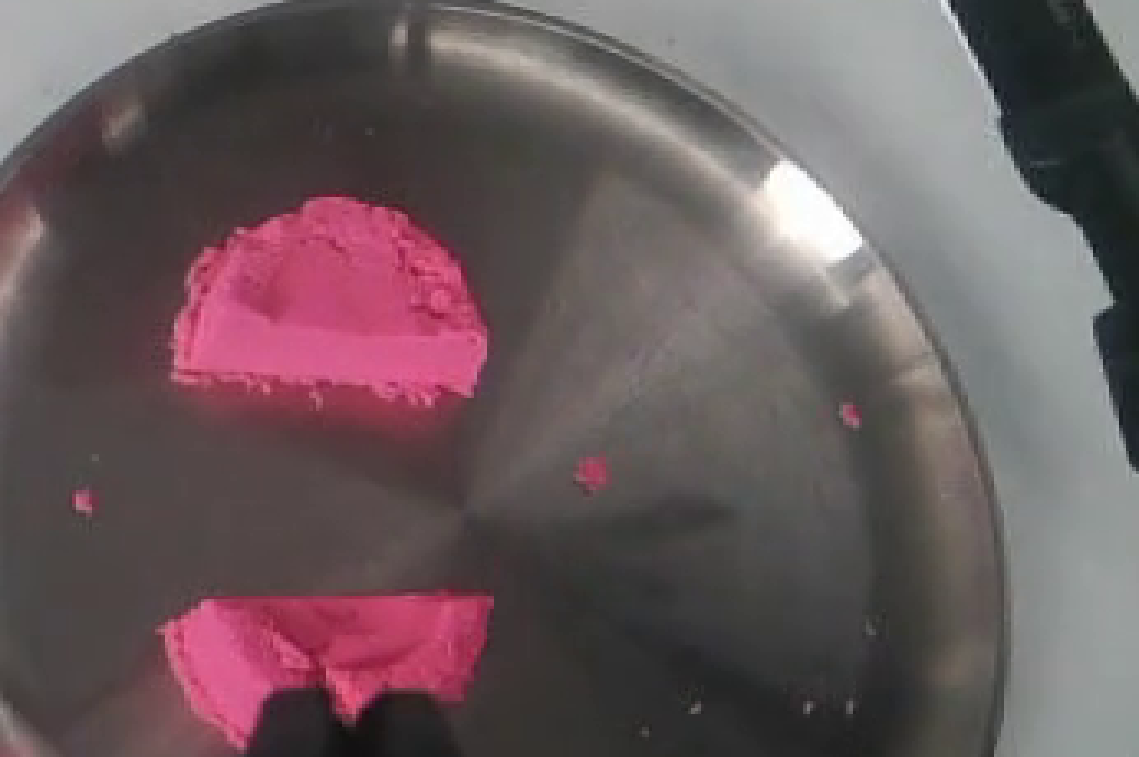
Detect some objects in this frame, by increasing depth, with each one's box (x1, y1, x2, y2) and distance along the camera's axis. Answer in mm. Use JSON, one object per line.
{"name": "pink dough piece", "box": [161, 592, 494, 747], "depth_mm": 329}
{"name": "pink dough piece", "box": [171, 197, 487, 405], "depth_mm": 361}

